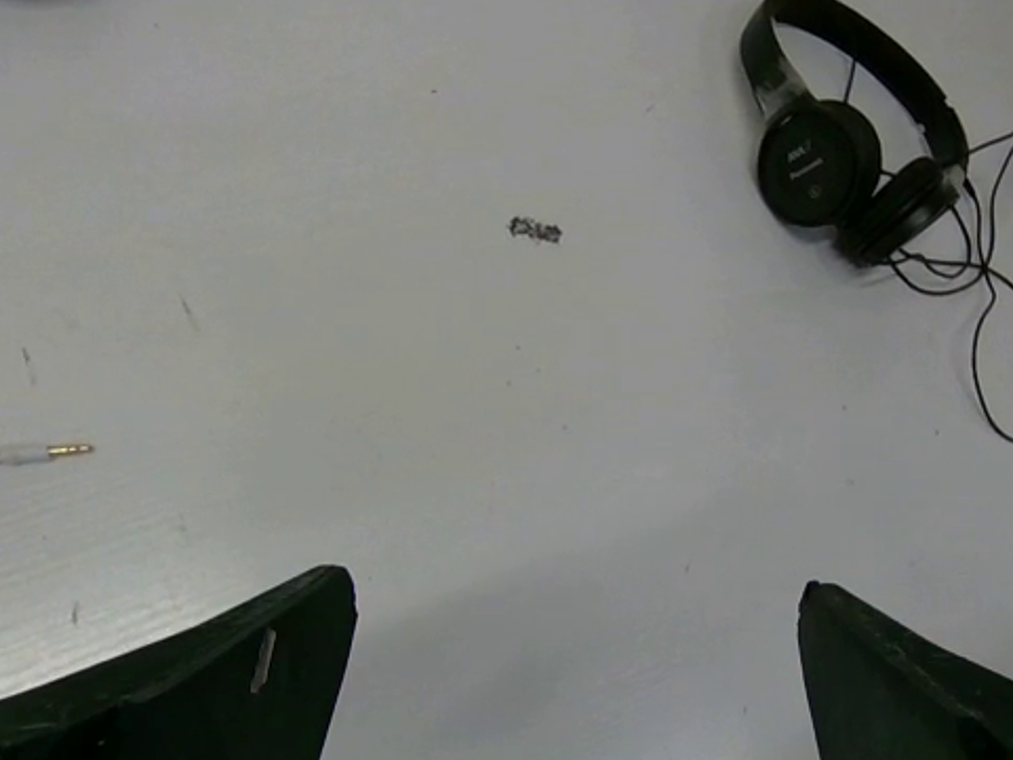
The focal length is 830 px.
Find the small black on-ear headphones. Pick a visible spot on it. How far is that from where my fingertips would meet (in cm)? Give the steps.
Where the fingertips would meet: pixel (570, 592), depth ≈ 14.9 cm
Small black on-ear headphones: pixel (822, 175), depth ≈ 46.4 cm
Ahead = object depth − fingertip depth = 46.4 − 14.9 = 31.5 cm
Right of the fingertips ≈ 12.9 cm
Down from the fingertips ≈ -20.0 cm
Distance = √(ahead² + right² + down²) = √(31.5² + 12.9² + (-20.0)²) = 39.5 cm
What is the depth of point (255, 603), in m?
0.123
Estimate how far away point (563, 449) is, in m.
0.418
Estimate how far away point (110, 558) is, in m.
0.329
